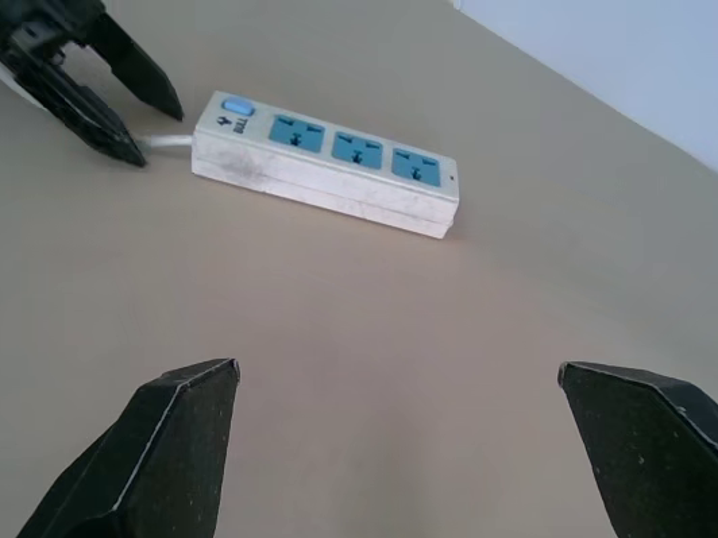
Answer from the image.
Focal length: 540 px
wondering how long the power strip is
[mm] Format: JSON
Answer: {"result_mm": 173}
